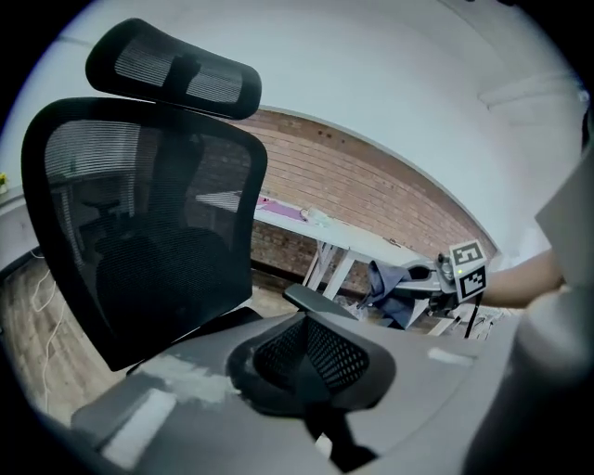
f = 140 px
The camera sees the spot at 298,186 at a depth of 42.9 inches.
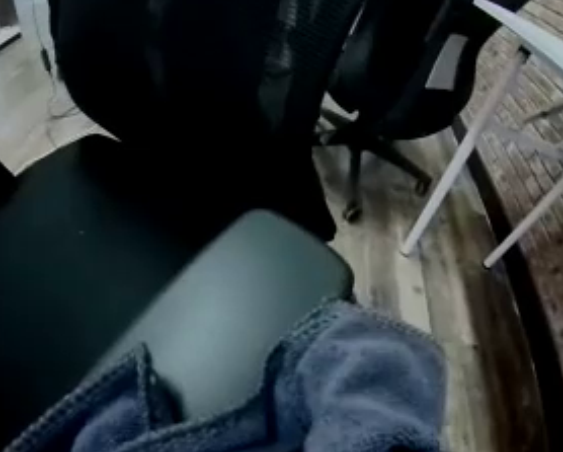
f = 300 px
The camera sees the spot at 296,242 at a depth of 6.0 inches.
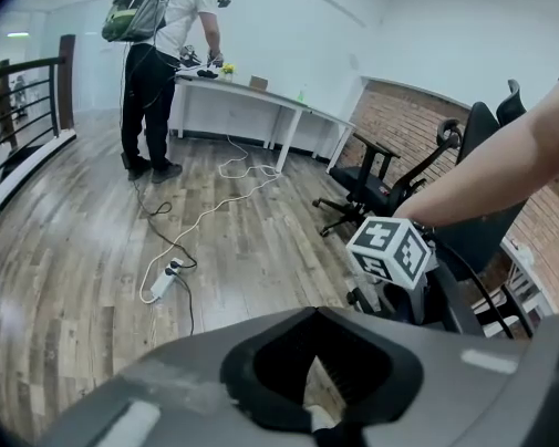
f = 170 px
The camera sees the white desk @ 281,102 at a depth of 50.2 inches.
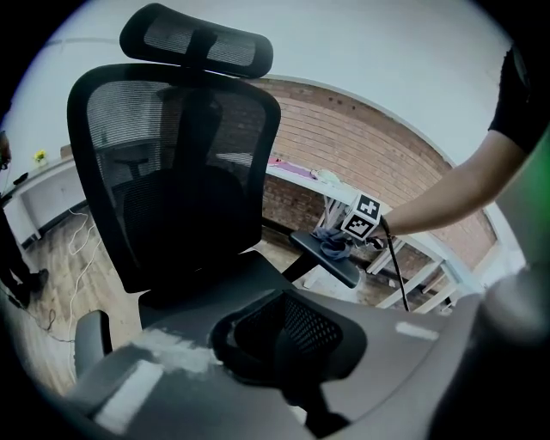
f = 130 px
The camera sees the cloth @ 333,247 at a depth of 14.9 inches.
